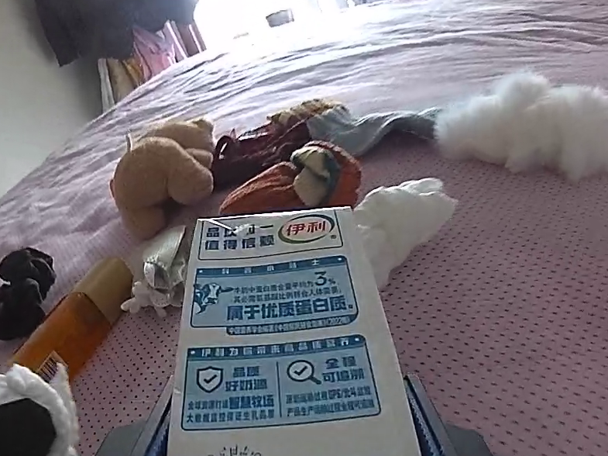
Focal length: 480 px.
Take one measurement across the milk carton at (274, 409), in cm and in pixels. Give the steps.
Actual span ≈ 4.8 cm
Endpoints: (170, 419), (405, 398)
Apparent span = √((405 - 170)² + (419 - 398)²) = 236 px
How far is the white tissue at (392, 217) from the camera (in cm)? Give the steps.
Actual span ≈ 3.4 cm
Endpoints: (368, 193), (419, 243)
Apparent span = √((419 - 368)² + (243 - 193)²) = 71 px
Distance from the camera = focal length × actual span / apparent span = 480 × 3.4 / 71 = 23.0 cm
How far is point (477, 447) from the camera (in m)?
0.085
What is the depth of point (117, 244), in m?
0.363
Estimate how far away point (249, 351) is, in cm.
10.4
